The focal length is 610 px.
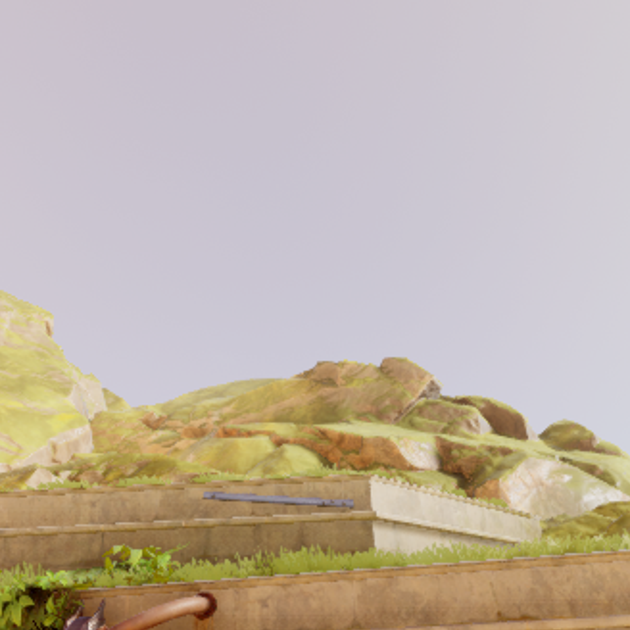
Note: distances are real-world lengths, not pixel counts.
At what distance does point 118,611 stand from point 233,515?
236cm

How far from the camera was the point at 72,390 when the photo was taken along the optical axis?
20.7 meters

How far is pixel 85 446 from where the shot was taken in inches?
764

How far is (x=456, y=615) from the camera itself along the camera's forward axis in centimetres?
501

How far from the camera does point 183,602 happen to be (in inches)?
202

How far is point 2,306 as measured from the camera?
74.0 ft

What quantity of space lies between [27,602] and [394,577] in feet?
11.8

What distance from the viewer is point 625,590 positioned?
487cm

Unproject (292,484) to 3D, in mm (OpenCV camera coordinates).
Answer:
(-293, 2329, 7974)

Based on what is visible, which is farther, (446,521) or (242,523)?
(446,521)

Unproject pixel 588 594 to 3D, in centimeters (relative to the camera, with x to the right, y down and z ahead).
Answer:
(236, 241, 491)

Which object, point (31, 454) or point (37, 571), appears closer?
point (37, 571)

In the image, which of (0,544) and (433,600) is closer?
(433,600)

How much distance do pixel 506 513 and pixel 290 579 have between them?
236 inches

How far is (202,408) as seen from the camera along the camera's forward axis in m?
21.3

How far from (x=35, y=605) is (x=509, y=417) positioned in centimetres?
1698

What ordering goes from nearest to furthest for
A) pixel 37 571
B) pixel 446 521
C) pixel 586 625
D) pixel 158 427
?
pixel 586 625
pixel 37 571
pixel 446 521
pixel 158 427

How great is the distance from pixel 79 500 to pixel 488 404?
15594 mm

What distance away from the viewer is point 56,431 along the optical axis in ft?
60.5

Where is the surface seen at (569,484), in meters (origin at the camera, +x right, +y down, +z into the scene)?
(6.29, 4.27, 14.61)

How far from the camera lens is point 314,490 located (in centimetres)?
793

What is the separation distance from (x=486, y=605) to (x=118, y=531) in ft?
16.0

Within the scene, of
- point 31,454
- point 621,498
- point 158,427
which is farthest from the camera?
point 158,427
